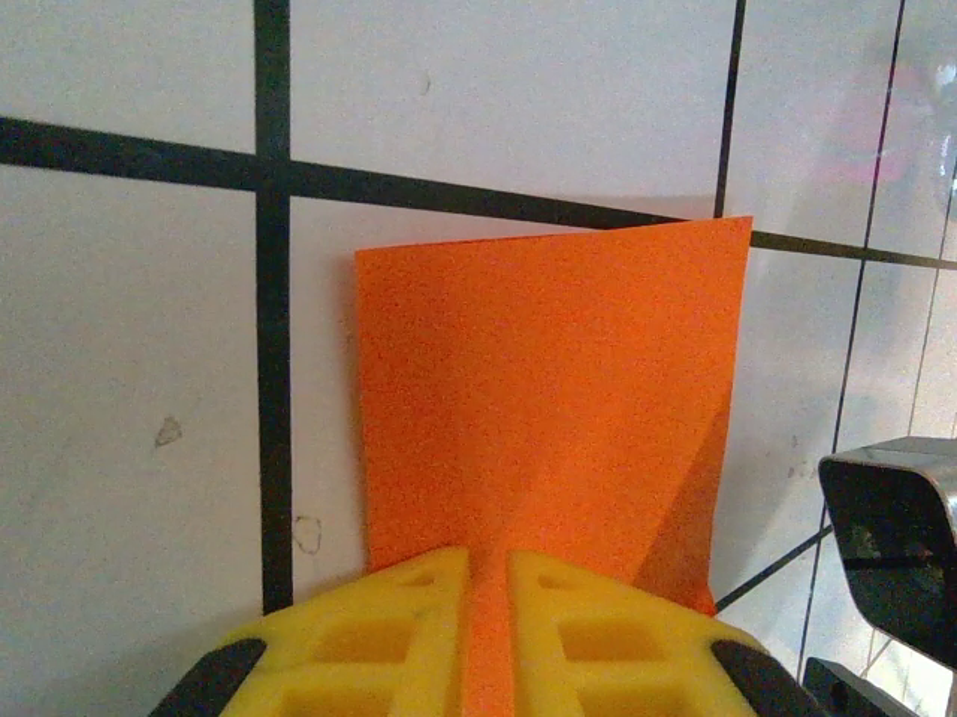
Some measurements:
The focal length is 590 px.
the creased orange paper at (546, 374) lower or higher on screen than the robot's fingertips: Higher.
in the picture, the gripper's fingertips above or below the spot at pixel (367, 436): Below.
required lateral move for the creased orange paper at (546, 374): Right.
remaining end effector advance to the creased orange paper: 1.8 centimeters.
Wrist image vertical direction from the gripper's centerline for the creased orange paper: Up.
